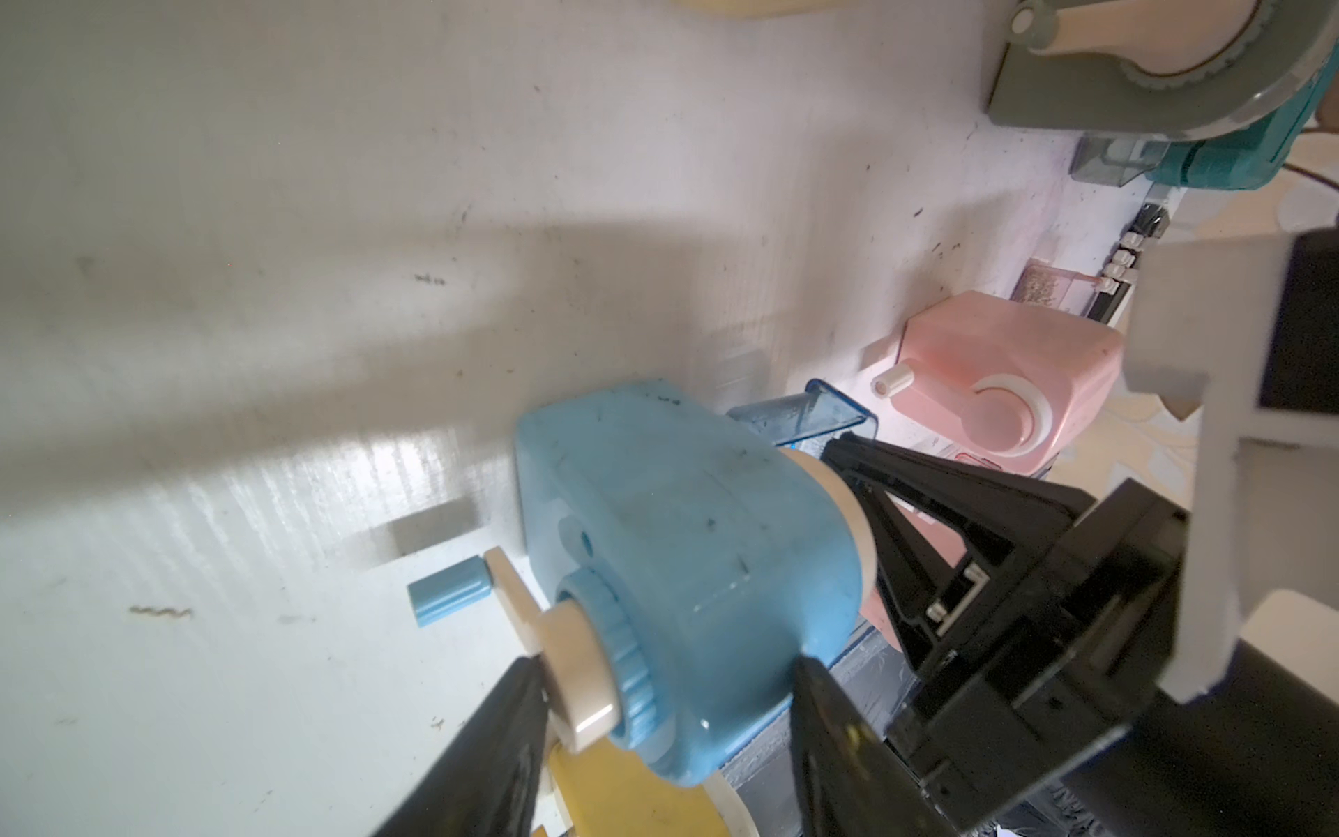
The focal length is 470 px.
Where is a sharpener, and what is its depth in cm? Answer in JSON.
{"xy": [687, 549], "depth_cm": 9.1}
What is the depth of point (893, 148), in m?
0.174
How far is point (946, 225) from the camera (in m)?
0.222
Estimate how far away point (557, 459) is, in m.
0.111
